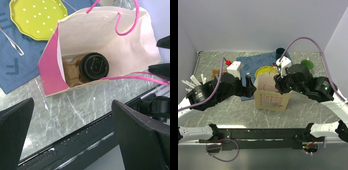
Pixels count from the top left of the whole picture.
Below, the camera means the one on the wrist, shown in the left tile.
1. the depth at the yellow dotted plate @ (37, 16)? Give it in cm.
roughly 47.3 cm
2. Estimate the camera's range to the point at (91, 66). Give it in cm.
roughly 39.7 cm
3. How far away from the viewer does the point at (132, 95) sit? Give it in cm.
roughly 59.9 cm
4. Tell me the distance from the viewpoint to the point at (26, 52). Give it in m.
roughly 0.446 m
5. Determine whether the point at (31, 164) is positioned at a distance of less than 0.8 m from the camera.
yep
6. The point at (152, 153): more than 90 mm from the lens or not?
nope
